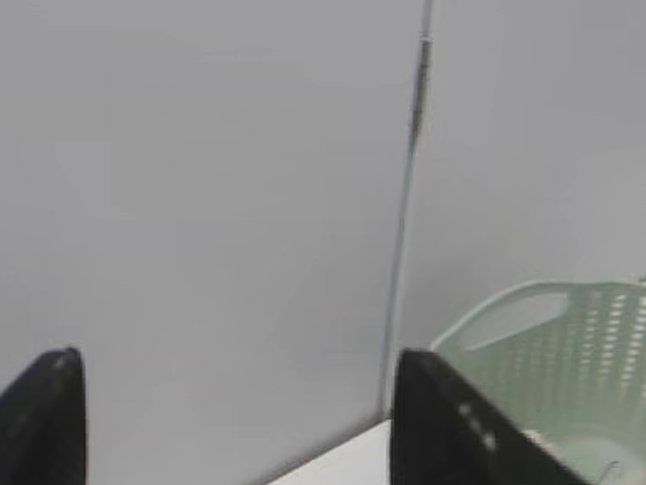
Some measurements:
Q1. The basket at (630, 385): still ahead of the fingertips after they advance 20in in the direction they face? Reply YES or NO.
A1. NO

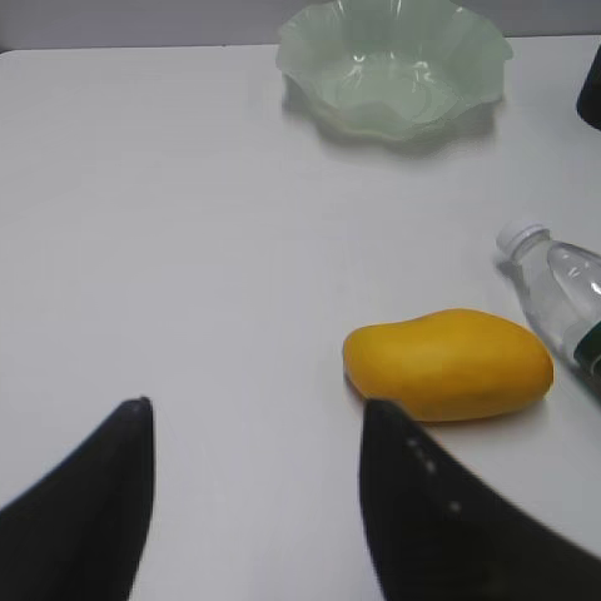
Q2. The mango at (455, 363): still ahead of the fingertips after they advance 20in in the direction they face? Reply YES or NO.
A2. NO

